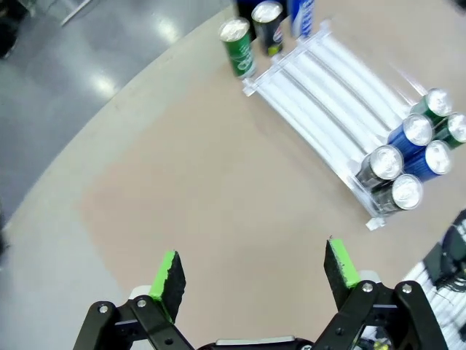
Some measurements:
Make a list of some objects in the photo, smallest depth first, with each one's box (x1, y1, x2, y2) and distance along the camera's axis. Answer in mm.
1. blue soda can: [404, 140, 452, 182], 303 mm
2. green soda can: [435, 113, 466, 149], 303 mm
3. green soda can: [411, 88, 452, 126], 313 mm
4. blue soda can: [388, 114, 433, 160], 317 mm
5. green soda can: [219, 18, 256, 79], 417 mm
6. black soda can: [252, 1, 283, 56], 426 mm
7. blue soda can: [288, 0, 314, 38], 451 mm

